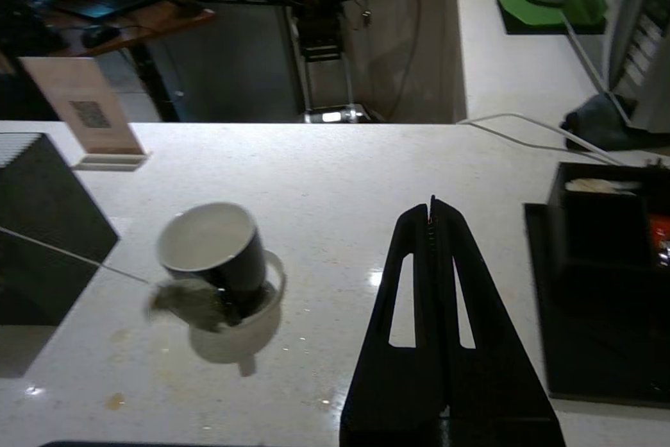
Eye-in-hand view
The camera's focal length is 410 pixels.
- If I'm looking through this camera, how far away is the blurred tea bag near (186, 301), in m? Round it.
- 0.38 metres
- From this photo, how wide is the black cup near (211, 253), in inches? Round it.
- 4 inches
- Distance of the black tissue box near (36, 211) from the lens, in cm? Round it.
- 41 centimetres
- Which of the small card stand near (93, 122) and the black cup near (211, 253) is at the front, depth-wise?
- the black cup
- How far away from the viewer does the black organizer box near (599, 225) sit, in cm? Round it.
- 41 centimetres
